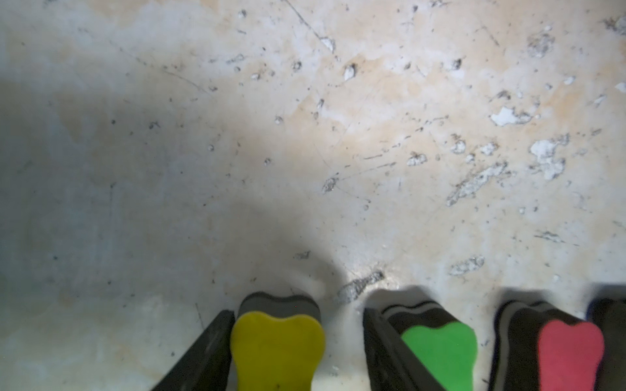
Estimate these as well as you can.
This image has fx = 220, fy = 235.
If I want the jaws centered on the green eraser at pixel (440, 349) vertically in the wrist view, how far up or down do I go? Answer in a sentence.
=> In the wrist view, the vertical jog that puts the tool tip in line with the green eraser at pixel (440, 349) is 1.1 cm down.
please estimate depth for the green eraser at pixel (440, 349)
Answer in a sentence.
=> Relative to the camera, the green eraser at pixel (440, 349) sits at a depth of 9.5 cm.
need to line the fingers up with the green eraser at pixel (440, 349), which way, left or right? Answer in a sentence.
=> Relative to the gripper, the green eraser at pixel (440, 349) is on the right.
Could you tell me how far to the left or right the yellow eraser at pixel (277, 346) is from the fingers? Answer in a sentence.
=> The sideways correction needed to align the end effector with the yellow eraser at pixel (277, 346) is 0.9 cm to the left.
